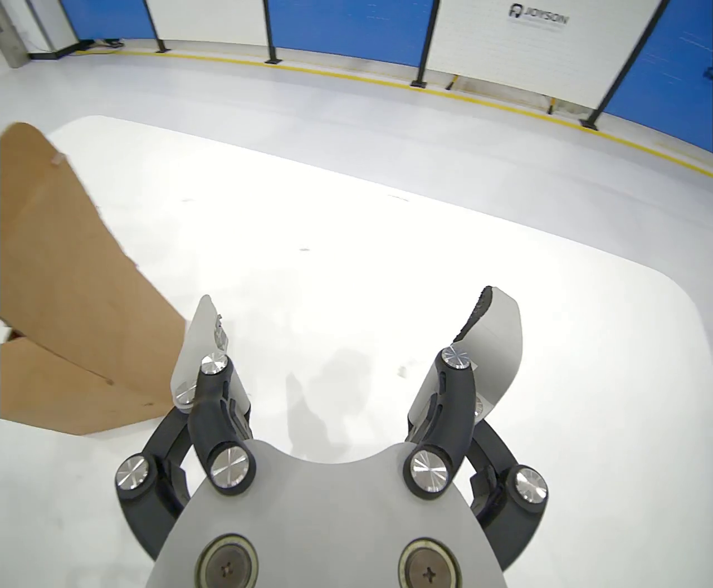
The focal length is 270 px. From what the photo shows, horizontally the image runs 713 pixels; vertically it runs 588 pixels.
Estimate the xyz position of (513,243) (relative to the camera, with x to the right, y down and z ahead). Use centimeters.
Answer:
(20.9, -6.1, 30.2)

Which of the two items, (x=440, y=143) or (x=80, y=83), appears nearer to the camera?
(x=440, y=143)

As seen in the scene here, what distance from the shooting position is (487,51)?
1874 millimetres

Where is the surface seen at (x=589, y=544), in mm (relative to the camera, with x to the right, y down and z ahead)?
(172, 165, 157)

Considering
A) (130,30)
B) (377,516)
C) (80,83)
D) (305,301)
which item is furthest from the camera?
(130,30)

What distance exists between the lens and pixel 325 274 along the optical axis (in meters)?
0.277

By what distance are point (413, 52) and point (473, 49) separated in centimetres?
46.7

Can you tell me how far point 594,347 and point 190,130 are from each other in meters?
2.236

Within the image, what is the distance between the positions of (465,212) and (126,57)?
3.978 metres

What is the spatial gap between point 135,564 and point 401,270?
29.4 cm

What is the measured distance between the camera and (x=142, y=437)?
19.7cm

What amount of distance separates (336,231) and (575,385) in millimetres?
271

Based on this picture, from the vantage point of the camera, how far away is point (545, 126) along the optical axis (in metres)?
1.870

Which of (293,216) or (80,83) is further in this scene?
(80,83)

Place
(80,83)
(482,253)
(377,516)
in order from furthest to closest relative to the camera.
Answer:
1. (80,83)
2. (482,253)
3. (377,516)

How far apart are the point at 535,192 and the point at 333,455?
180.6cm

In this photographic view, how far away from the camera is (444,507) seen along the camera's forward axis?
5.4cm

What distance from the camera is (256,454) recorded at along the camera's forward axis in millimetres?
61

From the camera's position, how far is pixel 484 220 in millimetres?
321

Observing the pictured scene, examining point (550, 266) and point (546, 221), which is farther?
point (546, 221)

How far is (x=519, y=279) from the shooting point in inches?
10.77

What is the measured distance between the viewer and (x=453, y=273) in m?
0.278

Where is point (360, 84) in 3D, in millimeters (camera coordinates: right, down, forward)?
(217, -1791, 2189)
